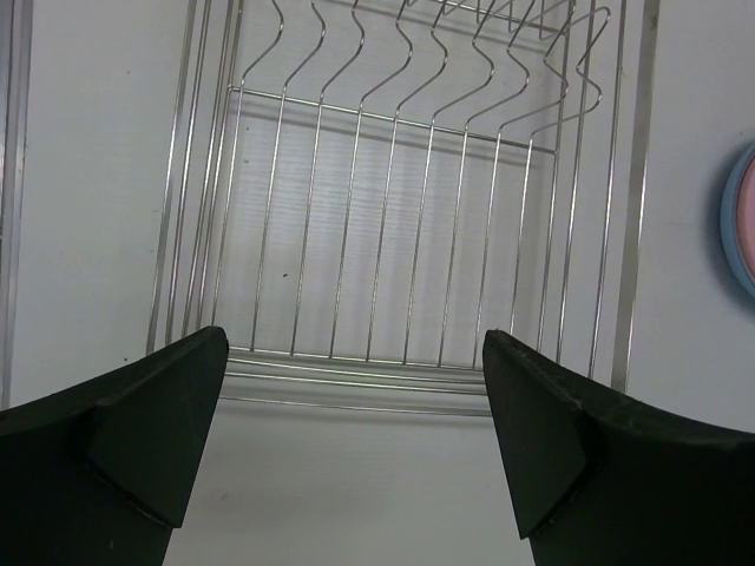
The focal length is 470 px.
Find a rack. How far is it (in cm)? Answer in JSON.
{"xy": [386, 195], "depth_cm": 38.8}
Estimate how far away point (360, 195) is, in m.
0.390
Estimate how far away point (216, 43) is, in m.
0.365
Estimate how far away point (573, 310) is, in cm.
43.1
